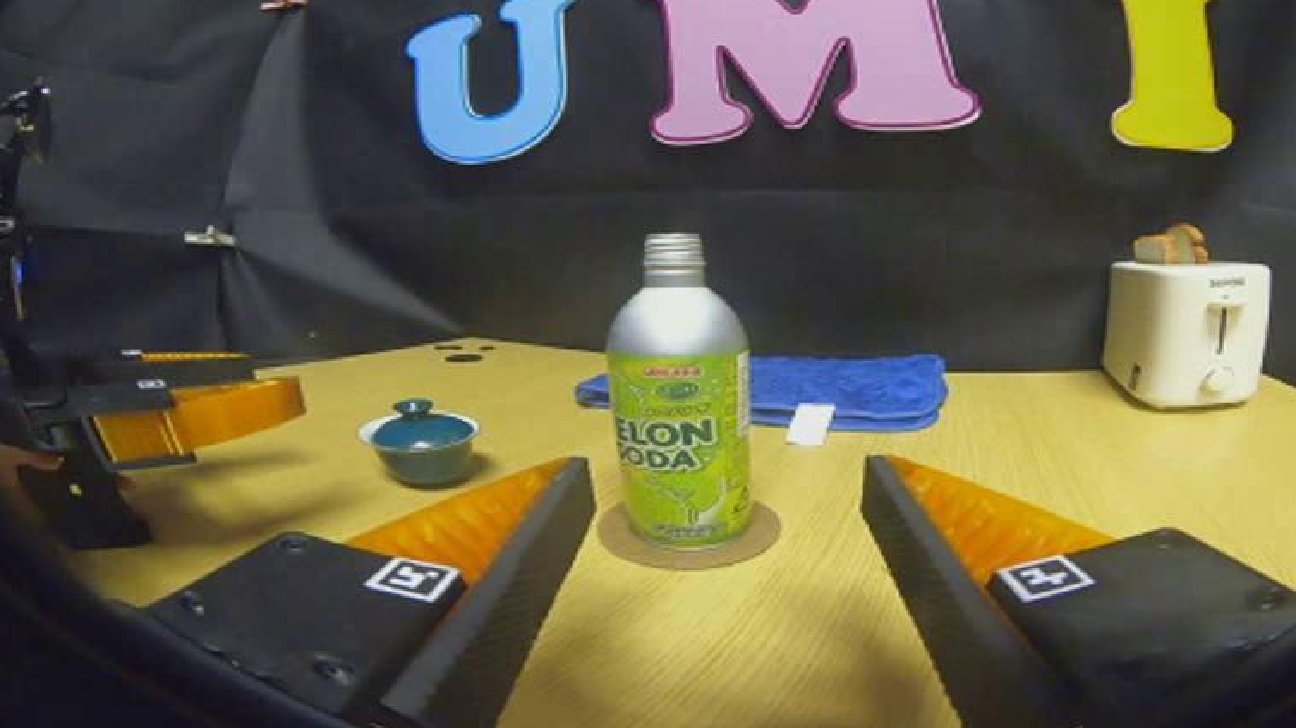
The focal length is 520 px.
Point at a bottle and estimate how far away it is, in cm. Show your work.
Pixel: (677, 349)
Edges: (610, 392), (747, 390)
Apparent size = sqrt((747 - 610)^2 + (392 - 390)^2) = 137 px
Physical size ≈ 6.3 cm
Distance from the camera = focal length * physical size / apparent size = 520 * 6.3 / 137 = 23.9 cm
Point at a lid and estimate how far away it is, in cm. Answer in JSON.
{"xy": [424, 430], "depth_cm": 30.8}
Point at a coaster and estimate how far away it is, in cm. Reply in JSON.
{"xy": [615, 533], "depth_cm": 25.6}
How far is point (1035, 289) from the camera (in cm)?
50.4
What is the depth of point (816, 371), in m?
0.522
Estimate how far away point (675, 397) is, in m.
0.221
